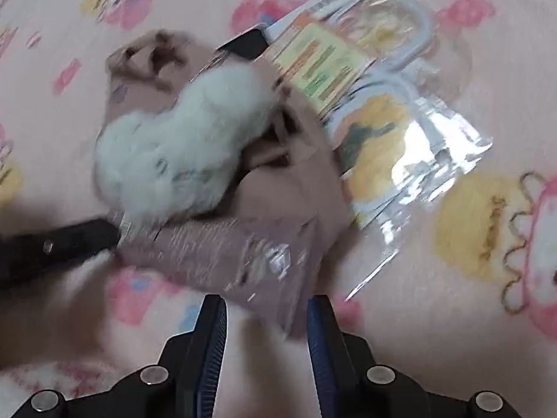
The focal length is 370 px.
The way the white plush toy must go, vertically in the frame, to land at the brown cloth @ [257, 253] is down.
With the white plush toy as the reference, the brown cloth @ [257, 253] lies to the right in the picture.
